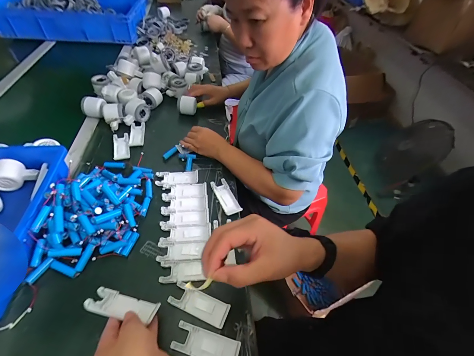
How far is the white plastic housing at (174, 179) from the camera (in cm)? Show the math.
Edge pixels: (155, 180), (198, 178)
Actual span ≈ 11.0 cm
Span in the image = √((198 - 155)² + (180 - 178)²) = 43 px
Focal length ≈ 230 px
Depth = focal length · actual span / span in the image = 230 · 11.0 / 43 = 58.8 cm
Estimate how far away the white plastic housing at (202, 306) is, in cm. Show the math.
Edge pixels: (169, 296), (225, 322)
Actual span ≈ 10.8 cm
Span in the image = √((225 - 169)² + (322 - 296)²) = 62 px
Depth = focal length · actual span / span in the image = 230 · 10.8 / 62 = 40.1 cm
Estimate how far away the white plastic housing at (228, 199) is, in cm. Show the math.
Edge pixels: (212, 181), (232, 215)
Actual span ≈ 9.4 cm
Span in the image = √((232 - 212)² + (215 - 181)²) = 39 px
Depth = focal length · actual span / span in the image = 230 · 9.4 / 39 = 55.4 cm
